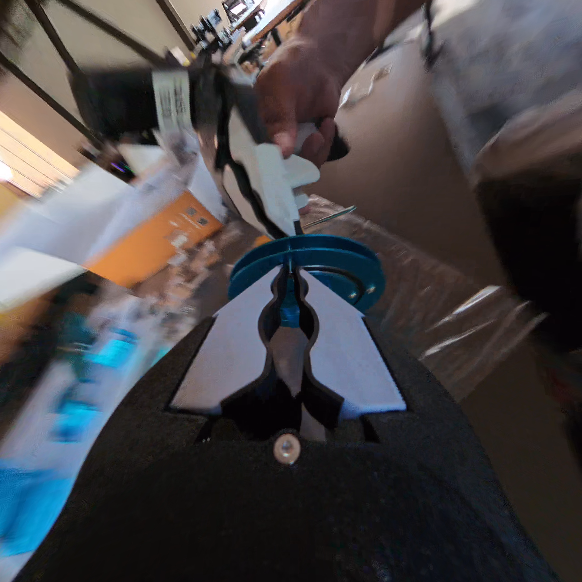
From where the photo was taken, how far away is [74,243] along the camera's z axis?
0.575m

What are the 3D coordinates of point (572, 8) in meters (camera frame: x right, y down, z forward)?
(1.541, -1.544, 1.337)

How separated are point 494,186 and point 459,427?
411 millimetres

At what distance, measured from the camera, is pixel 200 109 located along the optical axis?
201mm

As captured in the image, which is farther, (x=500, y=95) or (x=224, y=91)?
(x=500, y=95)

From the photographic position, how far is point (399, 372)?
2.87 inches

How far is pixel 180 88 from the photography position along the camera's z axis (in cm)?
19.1

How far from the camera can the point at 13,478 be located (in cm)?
32.1

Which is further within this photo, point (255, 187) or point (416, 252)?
point (416, 252)

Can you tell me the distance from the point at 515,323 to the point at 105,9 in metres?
7.455

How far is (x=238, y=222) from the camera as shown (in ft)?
1.429

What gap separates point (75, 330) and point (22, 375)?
1.000 m

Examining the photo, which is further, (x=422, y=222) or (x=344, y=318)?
(x=422, y=222)

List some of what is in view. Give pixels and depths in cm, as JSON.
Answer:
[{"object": "blue double disc", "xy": [334, 252], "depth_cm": 14.3}]

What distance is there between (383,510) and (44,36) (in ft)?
27.857

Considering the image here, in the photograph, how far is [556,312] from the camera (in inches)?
6.91

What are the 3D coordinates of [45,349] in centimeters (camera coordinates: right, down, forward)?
(-113.9, 27.0, 113.5)

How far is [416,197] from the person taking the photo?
0.266m
